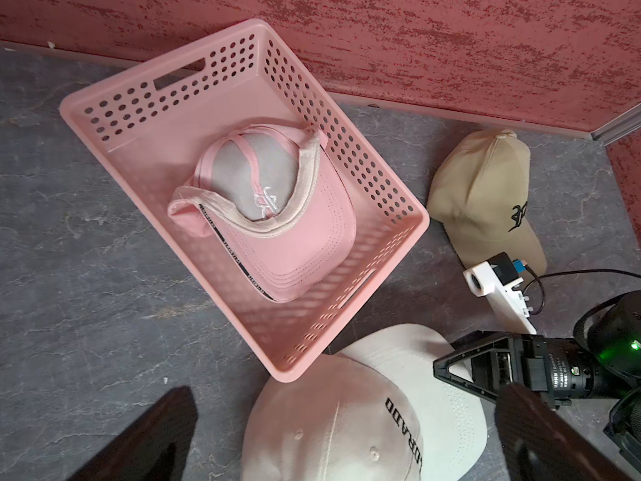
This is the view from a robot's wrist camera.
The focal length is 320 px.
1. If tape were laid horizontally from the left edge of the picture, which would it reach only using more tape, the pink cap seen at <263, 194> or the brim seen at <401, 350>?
the brim
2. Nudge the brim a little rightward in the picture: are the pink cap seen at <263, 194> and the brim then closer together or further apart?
further apart
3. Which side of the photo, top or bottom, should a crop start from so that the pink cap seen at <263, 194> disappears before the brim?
top
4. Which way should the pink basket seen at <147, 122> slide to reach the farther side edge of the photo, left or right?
right
